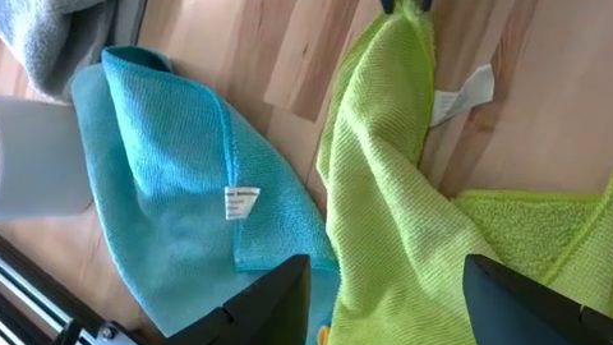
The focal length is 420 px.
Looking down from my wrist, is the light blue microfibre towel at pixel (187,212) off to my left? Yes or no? Yes
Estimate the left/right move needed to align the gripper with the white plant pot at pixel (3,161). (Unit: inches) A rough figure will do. That's 10 in left.
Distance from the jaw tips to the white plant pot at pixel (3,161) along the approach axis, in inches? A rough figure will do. That'd be 6 in.
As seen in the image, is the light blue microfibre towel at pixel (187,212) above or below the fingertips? In the image, the light blue microfibre towel at pixel (187,212) is above the fingertips.
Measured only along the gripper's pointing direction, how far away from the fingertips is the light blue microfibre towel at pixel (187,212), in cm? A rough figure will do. Something like 15 cm.
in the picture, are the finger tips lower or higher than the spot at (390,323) In the picture, the finger tips appear higher than the spot at (390,323).
